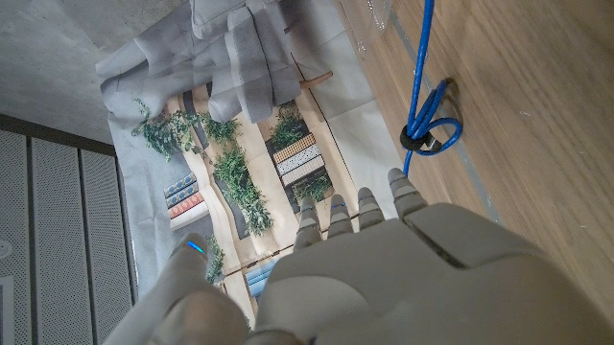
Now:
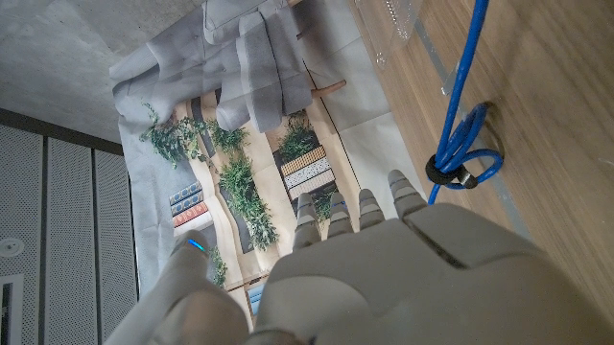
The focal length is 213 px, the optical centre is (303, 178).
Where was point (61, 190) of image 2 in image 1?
[48, 190]
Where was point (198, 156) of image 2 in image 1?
[191, 148]
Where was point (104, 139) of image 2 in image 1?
[90, 139]
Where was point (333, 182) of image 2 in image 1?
[323, 167]
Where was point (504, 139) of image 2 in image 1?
[462, 109]
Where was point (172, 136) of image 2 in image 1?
[165, 130]
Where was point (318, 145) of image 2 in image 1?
[307, 133]
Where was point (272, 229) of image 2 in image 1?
[267, 214]
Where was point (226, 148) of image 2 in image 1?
[220, 139]
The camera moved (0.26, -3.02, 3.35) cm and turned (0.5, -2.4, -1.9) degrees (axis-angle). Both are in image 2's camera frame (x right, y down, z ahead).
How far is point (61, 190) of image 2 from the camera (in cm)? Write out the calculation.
Match in image 1: (48, 190)
Lens distortion: small
Without the rotation = (48, 190) rotated by (-0.5, 2.4, 1.9) degrees = (68, 183)
Parallax in x = 68 - 61 = 7 px, too small to triangulate
Depth ~ 115.4 cm
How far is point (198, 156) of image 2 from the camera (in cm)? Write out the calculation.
Match in image 1: (191, 148)
Lens distortion: small
Without the rotation = (191, 148) rotated by (-0.5, 2.4, 1.9) degrees = (203, 147)
Parallax in y = 147 - 156 = -9 px, too small to triangulate
Depth ~ 66.6 cm
